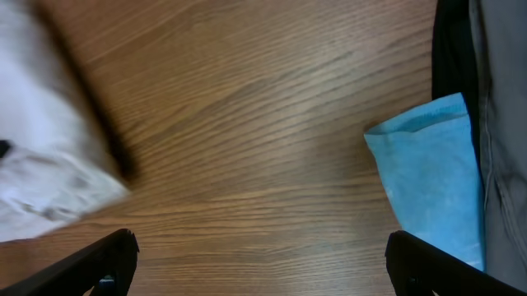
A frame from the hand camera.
how far forward must the claw go to be level with the cloth at 420,143
(Unit: centimeters) -> ~15.0 cm
Gripper needs to go left or right to reach the cloth at 420,143? -> right
